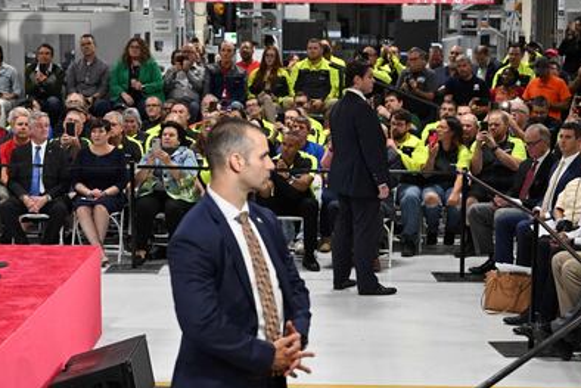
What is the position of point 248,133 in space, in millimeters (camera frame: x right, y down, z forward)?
(-151, -217, 4990)

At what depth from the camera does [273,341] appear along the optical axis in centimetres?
514

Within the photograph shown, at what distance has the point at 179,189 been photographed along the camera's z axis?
12779 mm

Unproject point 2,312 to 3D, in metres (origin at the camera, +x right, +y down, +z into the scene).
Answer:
(-1.59, 0.65, 7.57)

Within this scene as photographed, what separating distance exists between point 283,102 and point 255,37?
44.3ft

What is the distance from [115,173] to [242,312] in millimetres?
7723

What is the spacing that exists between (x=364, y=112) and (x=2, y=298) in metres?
4.05

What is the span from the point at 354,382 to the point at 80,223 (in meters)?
4.40

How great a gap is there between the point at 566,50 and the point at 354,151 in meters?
9.03

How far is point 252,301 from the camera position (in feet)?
16.6

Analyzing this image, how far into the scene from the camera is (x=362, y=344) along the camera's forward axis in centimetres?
990

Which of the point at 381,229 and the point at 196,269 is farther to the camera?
the point at 381,229

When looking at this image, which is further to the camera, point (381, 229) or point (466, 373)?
point (381, 229)

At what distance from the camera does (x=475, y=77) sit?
18314 mm

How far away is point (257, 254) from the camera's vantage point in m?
5.10

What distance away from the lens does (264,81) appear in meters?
18.0

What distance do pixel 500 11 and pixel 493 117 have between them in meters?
20.2

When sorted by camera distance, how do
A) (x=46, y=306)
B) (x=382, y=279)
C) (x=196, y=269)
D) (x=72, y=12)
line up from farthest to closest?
(x=72, y=12)
(x=382, y=279)
(x=46, y=306)
(x=196, y=269)

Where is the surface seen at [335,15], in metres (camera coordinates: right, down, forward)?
(1.47, -5.87, 46.02)

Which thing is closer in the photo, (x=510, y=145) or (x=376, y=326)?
(x=376, y=326)

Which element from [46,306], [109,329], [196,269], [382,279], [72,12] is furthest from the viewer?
[72,12]

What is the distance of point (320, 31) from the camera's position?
3272cm

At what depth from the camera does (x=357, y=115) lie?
11.0m
